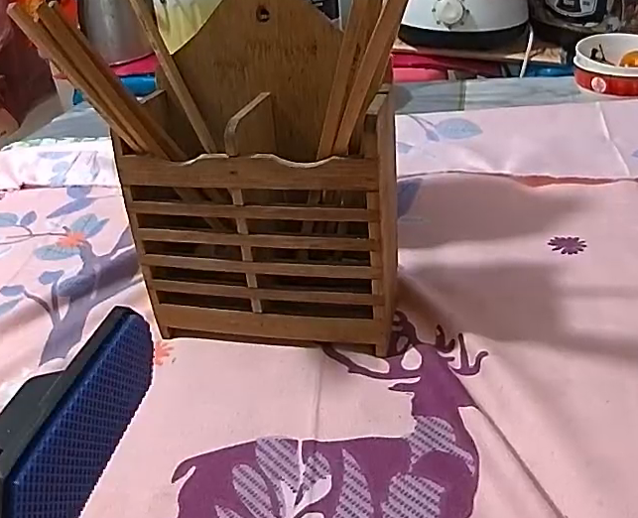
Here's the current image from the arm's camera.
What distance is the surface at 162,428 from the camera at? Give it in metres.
About 0.303 m.
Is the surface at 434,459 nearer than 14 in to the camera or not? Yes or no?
Yes.
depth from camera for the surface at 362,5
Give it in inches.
About 8.9 in.
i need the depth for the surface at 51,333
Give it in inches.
About 14.7 in.
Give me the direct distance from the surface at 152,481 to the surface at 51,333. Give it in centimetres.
About 14.7 cm.
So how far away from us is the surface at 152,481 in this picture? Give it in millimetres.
About 273 mm.
